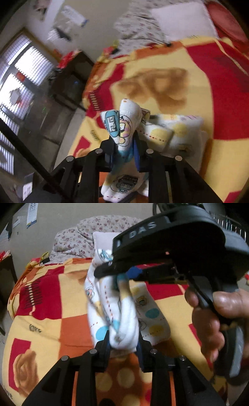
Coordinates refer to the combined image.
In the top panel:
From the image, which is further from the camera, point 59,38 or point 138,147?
point 59,38

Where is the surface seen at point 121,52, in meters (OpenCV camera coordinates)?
(-0.014, -0.421, 0.646)

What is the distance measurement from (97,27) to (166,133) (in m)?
1.428

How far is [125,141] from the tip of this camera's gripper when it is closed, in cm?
3.8

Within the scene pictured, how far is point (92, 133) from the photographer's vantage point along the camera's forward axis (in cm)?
31.7

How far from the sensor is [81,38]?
114.0 centimetres

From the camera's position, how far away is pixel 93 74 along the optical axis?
64.3cm

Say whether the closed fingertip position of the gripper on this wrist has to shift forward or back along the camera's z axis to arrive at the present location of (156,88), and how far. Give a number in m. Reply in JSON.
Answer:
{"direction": "forward", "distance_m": 0.053}

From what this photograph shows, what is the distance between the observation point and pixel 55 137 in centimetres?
173.1

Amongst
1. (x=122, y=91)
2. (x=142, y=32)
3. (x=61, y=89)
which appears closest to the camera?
(x=122, y=91)

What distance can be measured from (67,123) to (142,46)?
2.193 metres

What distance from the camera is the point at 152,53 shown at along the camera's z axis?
0.314 meters

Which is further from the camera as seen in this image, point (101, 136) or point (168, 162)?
point (101, 136)

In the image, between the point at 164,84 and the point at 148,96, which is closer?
the point at 164,84

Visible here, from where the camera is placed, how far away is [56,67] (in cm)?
124.4

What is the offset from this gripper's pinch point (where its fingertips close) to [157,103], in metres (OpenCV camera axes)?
(0.071, -0.046, 0.056)

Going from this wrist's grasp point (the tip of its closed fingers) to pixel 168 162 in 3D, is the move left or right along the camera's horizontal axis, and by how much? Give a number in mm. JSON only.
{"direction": "right", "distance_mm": 37}

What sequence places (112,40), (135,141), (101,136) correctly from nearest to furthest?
1. (135,141)
2. (101,136)
3. (112,40)

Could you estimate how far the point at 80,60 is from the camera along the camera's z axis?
4.648 ft

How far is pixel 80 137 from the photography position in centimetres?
37.1

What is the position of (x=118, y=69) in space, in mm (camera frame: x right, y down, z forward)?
(-19, -160, 382)

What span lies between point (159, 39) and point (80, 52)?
54.83 inches

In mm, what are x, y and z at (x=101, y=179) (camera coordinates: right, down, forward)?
(-55, 187, 195)

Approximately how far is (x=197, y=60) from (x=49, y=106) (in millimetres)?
2380

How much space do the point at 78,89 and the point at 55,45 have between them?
1.215 m

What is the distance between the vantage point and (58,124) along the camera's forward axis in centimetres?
183.2
